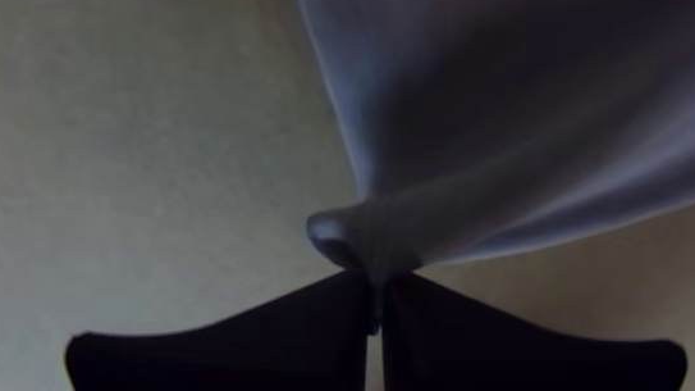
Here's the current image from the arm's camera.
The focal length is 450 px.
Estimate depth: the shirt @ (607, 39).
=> The shirt @ (607, 39) is at a depth of 10.4 cm.
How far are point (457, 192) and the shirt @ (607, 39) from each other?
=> Between point (457, 192) and the shirt @ (607, 39), the distance is 6.3 cm.
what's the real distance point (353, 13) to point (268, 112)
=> The distance of point (353, 13) from point (268, 112) is about 3.5 cm.
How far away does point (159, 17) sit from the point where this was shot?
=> The distance from the camera to point (159, 17) is 10.7 cm.
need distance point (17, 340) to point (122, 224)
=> The 3D distance between point (17, 340) and point (122, 224) comes to 10.8 cm.
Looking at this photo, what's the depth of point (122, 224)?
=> Point (122, 224) is at a depth of 13.3 cm.
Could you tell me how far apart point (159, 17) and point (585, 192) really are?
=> The distance separating point (159, 17) and point (585, 192) is roughly 13.5 cm.
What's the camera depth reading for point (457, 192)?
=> From the lens, point (457, 192) is about 11.9 cm away.
